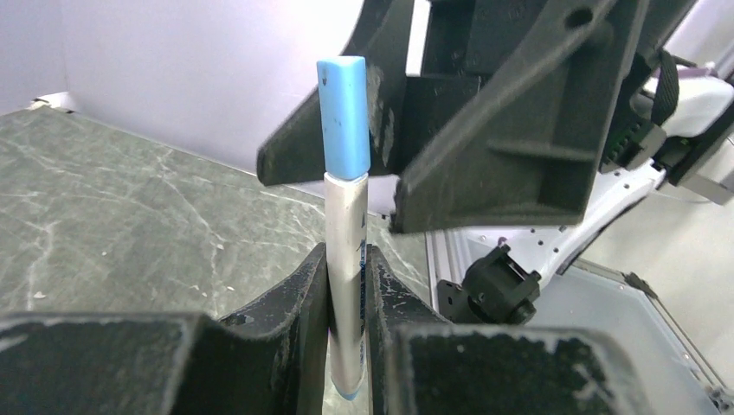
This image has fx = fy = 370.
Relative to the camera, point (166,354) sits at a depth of 1.3 in.
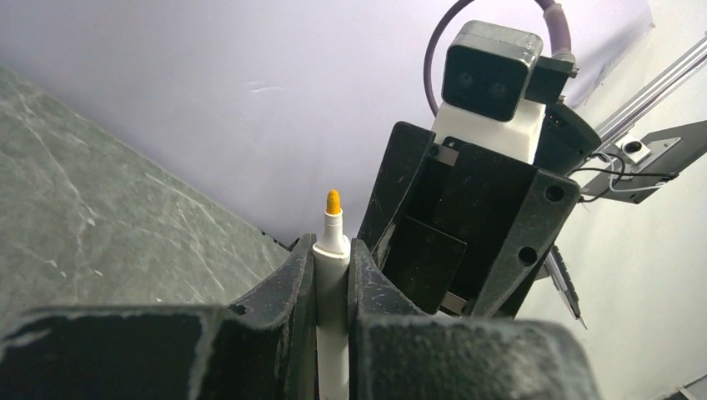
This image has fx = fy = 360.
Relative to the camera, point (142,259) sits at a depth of 16.9 in.
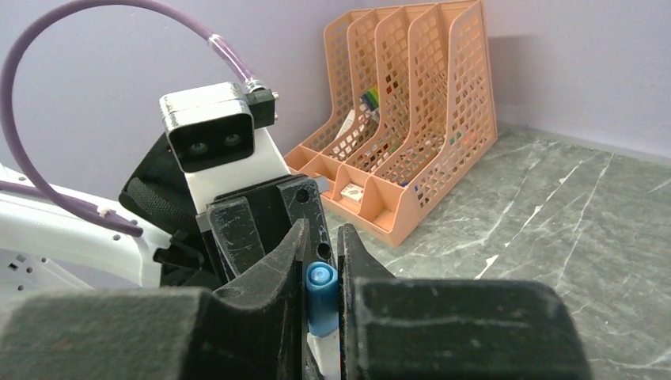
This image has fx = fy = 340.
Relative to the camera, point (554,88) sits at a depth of 23.5 in.
